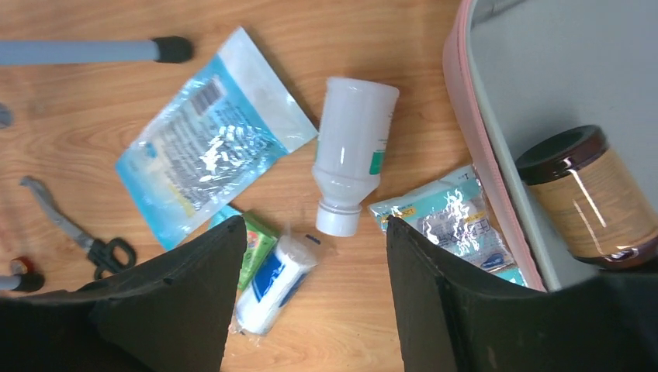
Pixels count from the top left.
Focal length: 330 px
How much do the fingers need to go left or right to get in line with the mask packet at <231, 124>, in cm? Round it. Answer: Left: 6 cm
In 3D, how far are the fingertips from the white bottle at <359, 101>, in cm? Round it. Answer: 8 cm
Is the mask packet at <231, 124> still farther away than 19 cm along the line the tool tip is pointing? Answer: No
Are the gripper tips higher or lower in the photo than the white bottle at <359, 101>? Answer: Lower
